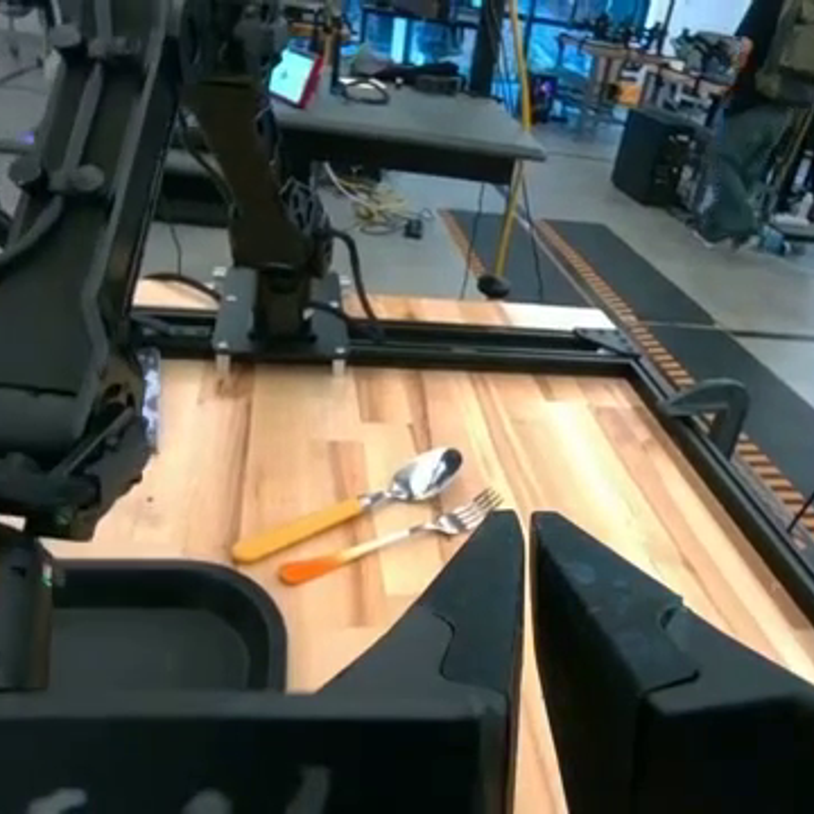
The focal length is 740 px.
Suppose the picture is rotated 270 degrees counterclockwise. Is the orange handle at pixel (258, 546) then in the bottom or top half?
top

Would taping a card over the left half of the image leave the orange handle mostly uncovered?
no

